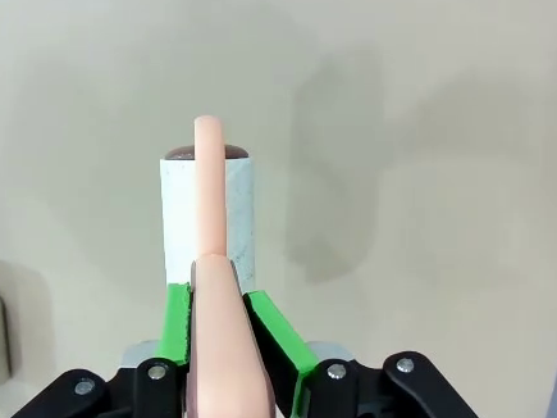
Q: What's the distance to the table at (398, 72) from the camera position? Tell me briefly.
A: It's roughly 28.6 cm from the lens.
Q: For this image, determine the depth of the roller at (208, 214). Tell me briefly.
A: Looks like 16.8 cm.
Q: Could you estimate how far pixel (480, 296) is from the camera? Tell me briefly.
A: Its depth is about 27.3 cm.
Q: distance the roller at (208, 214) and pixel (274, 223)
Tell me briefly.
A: Around 15.6 cm.
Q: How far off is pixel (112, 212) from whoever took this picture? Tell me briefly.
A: Roughly 37.5 cm from the viewpoint.
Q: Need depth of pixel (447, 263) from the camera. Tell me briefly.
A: Estimated at 28.0 cm.
